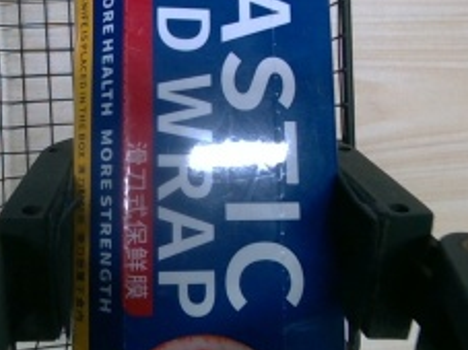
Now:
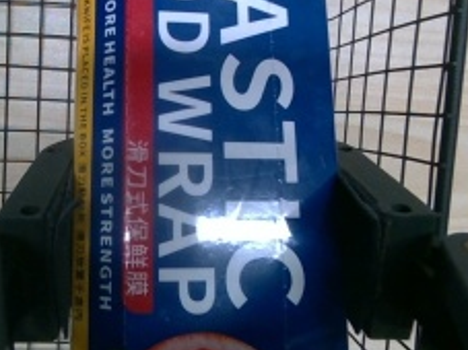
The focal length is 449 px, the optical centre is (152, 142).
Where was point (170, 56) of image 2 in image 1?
moved
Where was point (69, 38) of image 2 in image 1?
[68, 24]
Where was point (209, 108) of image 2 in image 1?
moved
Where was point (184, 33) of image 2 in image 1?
moved
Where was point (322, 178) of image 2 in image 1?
on the gripper
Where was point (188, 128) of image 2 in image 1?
moved
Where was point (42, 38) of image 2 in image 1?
[47, 26]
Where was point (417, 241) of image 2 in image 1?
on the gripper
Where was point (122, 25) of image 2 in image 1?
moved
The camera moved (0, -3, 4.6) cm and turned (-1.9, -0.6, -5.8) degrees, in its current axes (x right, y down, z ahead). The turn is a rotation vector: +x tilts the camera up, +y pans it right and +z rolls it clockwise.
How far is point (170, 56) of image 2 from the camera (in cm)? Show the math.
Match in image 1: it moved, so can't triangulate
Depth ≈ 8.3 cm
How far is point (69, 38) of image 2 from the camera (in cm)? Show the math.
Match in image 1: (68, 24)
Lens distortion: small
Without the rotation = (68, 24) rotated by (1.9, 0.6, 5.8) degrees = (85, 0)
Parallax in y = 0 − 38 = -38 px
Pixels from centre = 0 − 142 = -142 px
Depth = (focal length × move down − pixels from centre × move ahead) ÷ parallax = (449 × (-3) − (-142) × 4.6) ÷ (-38) = (-1347 − (-653.2)) ÷ (-38) = -693.8 ÷ (-38) = 18.3 cm
